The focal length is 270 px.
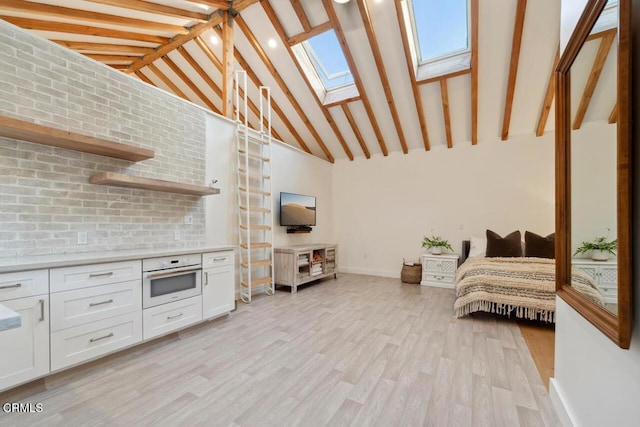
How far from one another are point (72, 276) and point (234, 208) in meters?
2.15

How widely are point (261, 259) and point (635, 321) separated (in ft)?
13.4

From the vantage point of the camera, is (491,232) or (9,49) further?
(491,232)

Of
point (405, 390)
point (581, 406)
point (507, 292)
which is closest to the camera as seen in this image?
point (581, 406)

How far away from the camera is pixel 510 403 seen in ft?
5.77

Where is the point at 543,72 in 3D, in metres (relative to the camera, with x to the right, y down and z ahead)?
(3.05, -1.93, 3.75)

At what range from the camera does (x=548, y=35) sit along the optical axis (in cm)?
330

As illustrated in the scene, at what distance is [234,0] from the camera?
3689mm

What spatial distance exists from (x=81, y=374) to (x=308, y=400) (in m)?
1.72

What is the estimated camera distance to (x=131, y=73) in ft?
18.1

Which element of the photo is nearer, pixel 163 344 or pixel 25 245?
pixel 25 245

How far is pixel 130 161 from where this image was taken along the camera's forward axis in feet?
8.96

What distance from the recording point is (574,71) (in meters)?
1.57

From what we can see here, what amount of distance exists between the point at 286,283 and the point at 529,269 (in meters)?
3.32

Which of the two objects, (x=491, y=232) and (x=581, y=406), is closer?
(x=581, y=406)

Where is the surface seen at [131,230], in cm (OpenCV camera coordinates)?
(-188, 17, 274)

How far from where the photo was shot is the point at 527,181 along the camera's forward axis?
15.7ft

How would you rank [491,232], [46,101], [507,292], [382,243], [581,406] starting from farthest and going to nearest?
1. [382,243]
2. [491,232]
3. [507,292]
4. [46,101]
5. [581,406]

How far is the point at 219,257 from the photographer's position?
3.08 metres

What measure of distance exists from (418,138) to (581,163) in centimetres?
413

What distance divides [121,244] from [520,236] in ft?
17.6

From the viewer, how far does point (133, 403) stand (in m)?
1.73

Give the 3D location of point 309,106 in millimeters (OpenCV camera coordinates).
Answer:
(-195, -1989, 5098)
